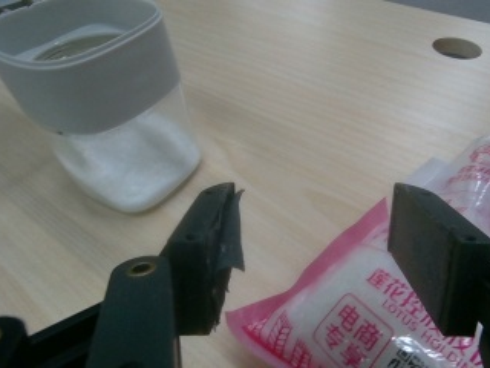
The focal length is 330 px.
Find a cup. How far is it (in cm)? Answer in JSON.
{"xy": [86, 37], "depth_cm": 18.9}
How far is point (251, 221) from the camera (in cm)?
20.5
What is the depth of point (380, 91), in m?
0.297
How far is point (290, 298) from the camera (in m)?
0.145
